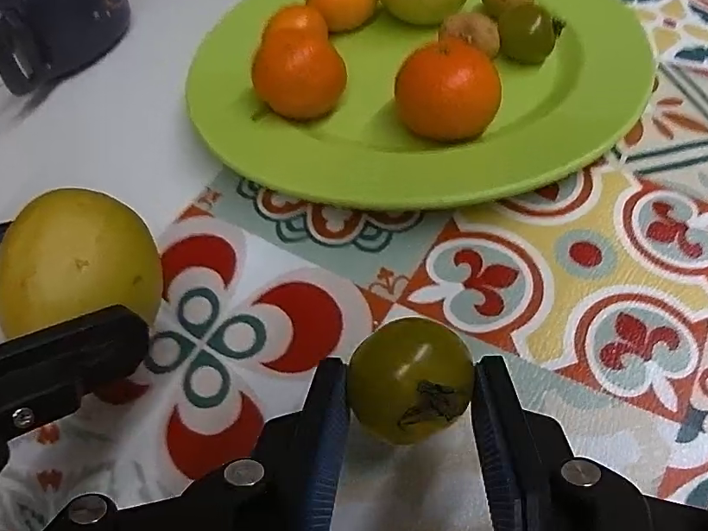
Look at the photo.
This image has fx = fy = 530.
<question>If they were matching objects, which would take up fewer pixels in this wrist-camera shot, the green fruit seen at (409, 384) or the dark blue mug?</question>
<answer>the dark blue mug</answer>
<question>When the dark blue mug is pulled away from the green fruit seen at (409, 384), which side of the dark blue mug goes first, right or left?</question>
<answer>left</answer>
<question>Horizontally in the camera view, the space between the dark blue mug and the small brown fruit seen at (471, 26) lies on which side of the small brown fruit seen at (471, 26), left or right?</question>
<answer>left</answer>
<question>Were the small brown fruit seen at (471, 26) exchanged with an item placed at the very middle of the picture, in which direction, right or left, would the item be carried?</question>
<answer>right</answer>
<question>If each half of the frame held a separate inventory, which half's inventory, right or left, would be missing the green plate seen at (563, 111)?</question>
<answer>left</answer>
